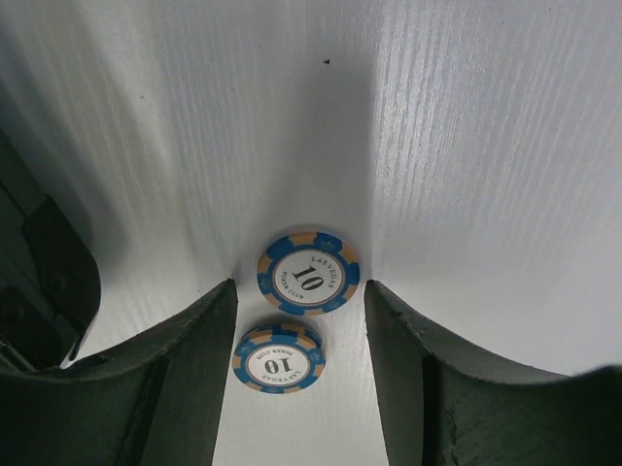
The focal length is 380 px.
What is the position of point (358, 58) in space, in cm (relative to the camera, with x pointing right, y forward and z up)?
(1.3, 10.8, 5.1)

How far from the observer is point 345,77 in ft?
0.364

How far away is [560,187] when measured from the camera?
133 mm

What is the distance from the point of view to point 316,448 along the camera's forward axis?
221 millimetres

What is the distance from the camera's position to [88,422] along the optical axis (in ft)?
0.167

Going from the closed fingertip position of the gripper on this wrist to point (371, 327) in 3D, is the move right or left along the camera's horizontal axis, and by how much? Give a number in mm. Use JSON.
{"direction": "right", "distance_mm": 25}

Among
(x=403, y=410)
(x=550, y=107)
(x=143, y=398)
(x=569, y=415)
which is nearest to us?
(x=569, y=415)

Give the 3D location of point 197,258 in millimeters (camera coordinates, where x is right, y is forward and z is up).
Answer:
(-43, 144, -9)

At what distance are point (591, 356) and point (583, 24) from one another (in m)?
0.153

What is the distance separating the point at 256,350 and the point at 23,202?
3.91 inches

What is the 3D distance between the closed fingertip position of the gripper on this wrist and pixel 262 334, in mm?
28

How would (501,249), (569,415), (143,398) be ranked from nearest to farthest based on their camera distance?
(569,415) < (143,398) < (501,249)

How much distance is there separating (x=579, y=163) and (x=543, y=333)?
0.276 feet

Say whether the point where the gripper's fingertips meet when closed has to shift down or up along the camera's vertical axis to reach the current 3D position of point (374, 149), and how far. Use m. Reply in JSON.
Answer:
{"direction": "up", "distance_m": 0.048}

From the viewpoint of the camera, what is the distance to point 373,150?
0.123 metres

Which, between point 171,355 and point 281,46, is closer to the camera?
point 171,355

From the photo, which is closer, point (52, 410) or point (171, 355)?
point (52, 410)

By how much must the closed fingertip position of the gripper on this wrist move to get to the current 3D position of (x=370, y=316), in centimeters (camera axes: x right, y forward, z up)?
(2.5, -1.5, -0.8)

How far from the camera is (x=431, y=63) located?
0.359ft

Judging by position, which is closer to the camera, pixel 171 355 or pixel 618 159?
pixel 171 355

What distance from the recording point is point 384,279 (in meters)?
0.153

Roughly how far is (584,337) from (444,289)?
7.9 cm

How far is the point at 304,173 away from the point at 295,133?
1.4cm

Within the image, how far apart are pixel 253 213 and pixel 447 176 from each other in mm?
68

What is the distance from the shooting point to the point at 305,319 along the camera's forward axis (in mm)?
164

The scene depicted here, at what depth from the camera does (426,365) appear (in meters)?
0.075

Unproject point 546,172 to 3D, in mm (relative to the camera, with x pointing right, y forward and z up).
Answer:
(81, 129, 22)
